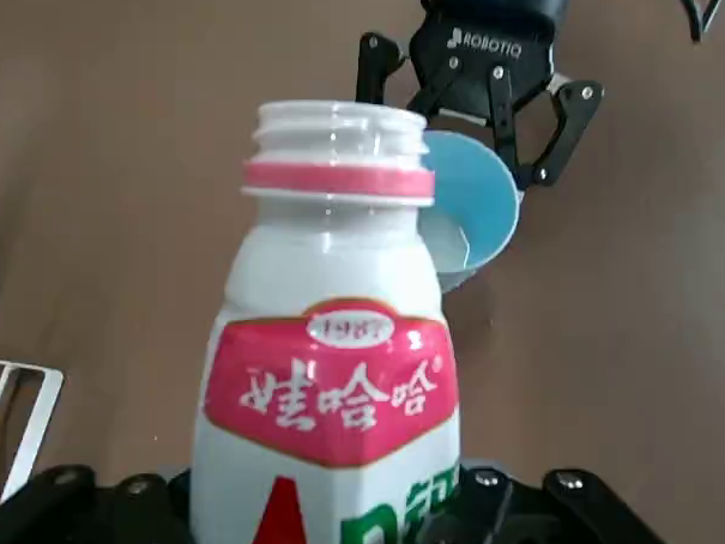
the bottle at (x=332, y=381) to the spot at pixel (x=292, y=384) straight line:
0.6 centimeters.
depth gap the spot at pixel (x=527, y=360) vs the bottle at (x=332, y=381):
20.9 centimeters.
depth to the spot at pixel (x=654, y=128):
33.7 centimeters.
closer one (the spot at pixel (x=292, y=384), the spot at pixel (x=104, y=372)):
The spot at pixel (x=292, y=384).
